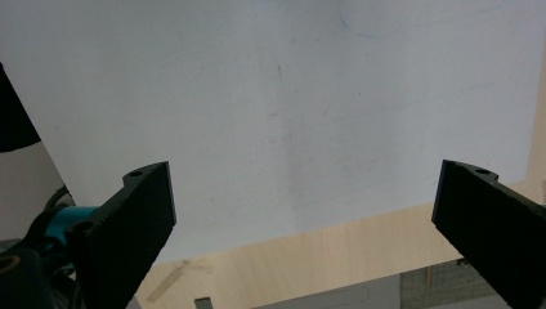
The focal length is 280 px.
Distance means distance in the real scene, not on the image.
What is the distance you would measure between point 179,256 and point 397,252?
0.937ft

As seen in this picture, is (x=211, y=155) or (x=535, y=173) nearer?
(x=211, y=155)

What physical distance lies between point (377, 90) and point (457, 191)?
0.702 feet

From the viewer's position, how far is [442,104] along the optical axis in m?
0.293

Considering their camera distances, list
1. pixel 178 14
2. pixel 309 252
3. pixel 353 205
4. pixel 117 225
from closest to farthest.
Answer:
pixel 117 225 < pixel 178 14 < pixel 353 205 < pixel 309 252

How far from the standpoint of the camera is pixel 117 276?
0.222ft

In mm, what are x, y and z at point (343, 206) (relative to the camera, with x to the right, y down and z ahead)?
(82, 61, 325)

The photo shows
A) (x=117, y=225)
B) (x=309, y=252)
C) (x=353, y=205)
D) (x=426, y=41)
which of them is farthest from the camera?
(x=309, y=252)

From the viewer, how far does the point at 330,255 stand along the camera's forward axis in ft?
1.224

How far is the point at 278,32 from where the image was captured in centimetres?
25.5

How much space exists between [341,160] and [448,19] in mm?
168

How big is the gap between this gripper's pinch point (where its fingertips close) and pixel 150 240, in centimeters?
5.7

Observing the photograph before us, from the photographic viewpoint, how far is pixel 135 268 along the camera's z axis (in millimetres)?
76

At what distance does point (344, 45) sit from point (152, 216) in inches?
9.45

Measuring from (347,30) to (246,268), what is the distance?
0.306 metres

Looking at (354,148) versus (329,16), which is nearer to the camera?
(329,16)

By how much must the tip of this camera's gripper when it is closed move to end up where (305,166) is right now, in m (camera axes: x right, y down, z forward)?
(0.027, 0.007, 0.191)

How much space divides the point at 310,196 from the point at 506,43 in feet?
0.822

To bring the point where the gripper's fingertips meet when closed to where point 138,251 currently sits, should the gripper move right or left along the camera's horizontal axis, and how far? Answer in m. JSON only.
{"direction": "left", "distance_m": 0.046}

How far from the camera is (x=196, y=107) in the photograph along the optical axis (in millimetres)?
271

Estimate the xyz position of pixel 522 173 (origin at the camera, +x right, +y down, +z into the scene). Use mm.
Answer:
(298, 23, 332)

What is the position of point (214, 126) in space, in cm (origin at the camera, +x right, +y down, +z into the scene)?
(-5.8, -2.7, 27.9)

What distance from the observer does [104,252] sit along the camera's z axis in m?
0.063

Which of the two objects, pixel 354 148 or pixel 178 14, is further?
pixel 354 148

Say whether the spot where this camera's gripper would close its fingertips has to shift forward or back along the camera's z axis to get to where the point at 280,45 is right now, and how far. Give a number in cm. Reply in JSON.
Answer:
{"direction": "forward", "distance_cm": 14.6}

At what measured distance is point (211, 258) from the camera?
1.171ft

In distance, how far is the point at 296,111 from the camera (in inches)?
11.07
